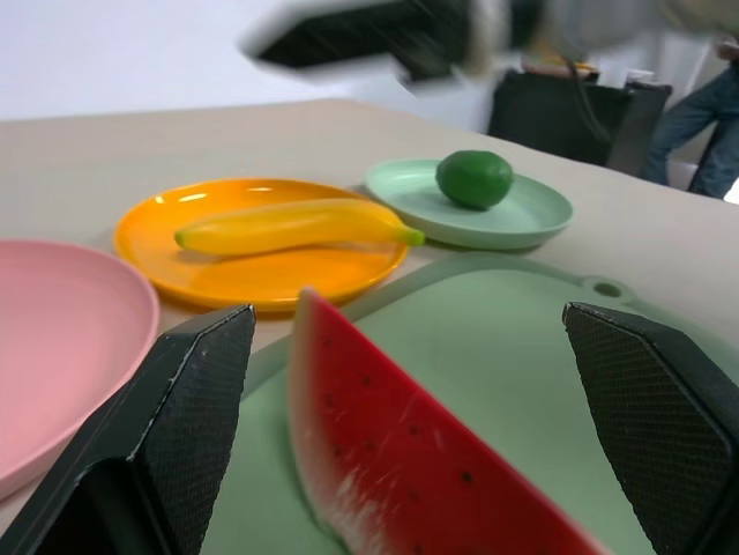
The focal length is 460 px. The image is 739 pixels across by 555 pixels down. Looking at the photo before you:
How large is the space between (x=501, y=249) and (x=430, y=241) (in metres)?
0.06

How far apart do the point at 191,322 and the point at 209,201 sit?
31.5cm

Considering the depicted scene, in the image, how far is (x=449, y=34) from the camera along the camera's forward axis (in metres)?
0.22

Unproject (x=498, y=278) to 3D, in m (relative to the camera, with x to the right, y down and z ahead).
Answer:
(0.093, -0.001, 0.331)

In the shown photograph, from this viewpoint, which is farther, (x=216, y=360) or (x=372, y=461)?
(x=372, y=461)

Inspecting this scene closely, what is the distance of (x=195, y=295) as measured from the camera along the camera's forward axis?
24.6cm

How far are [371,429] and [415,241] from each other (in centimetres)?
20.8

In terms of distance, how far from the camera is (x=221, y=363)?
8.2 centimetres

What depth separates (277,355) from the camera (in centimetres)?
23.3

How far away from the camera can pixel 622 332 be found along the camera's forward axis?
0.265 feet

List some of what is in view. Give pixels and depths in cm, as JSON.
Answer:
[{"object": "mint plate", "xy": [543, 213], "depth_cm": 42.7}, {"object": "yellow plate", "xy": [267, 272], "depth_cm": 30.4}, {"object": "green fruit", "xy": [473, 178], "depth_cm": 40.3}, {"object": "banana", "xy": [295, 223], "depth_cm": 31.4}]

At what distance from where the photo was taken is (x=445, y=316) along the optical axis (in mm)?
282

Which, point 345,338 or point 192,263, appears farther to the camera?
point 192,263

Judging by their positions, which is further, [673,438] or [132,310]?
[132,310]

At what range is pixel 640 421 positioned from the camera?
7.4cm

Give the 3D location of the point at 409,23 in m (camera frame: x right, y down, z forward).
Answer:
(0.018, -0.118, 0.210)

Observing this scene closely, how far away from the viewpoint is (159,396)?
6.2 cm

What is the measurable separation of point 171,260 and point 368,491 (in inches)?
9.00
